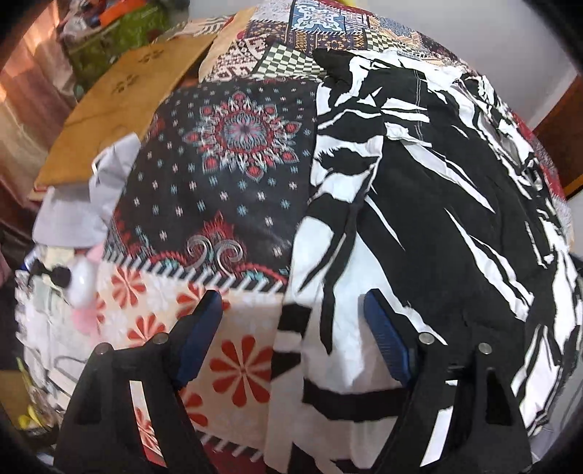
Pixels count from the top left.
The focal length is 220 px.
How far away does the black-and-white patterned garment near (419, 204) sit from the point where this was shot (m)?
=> 0.132 m.
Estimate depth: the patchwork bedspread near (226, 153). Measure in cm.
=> 17.3 cm.
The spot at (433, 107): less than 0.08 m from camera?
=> No.
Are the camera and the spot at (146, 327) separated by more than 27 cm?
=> No.
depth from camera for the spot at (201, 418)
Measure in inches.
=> 3.5 in.
